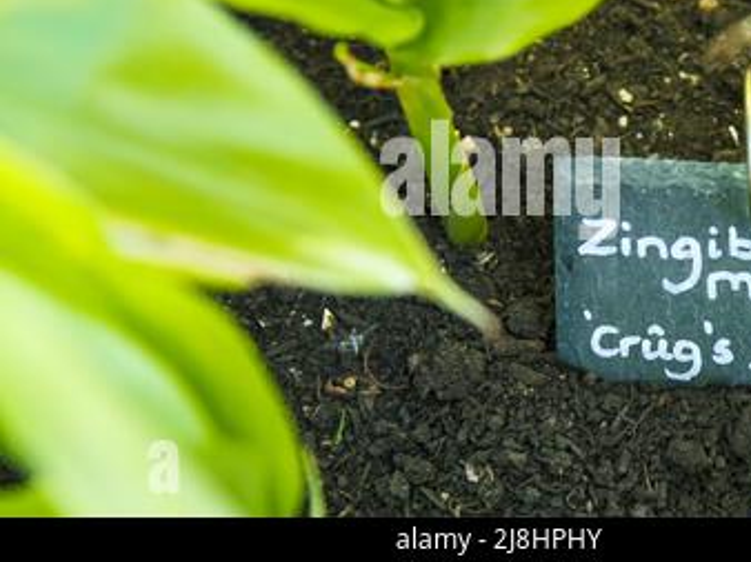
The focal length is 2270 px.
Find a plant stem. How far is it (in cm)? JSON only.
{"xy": [441, 152], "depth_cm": 60.3}
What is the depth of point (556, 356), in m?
0.63
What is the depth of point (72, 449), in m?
0.41
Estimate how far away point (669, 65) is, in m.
0.67
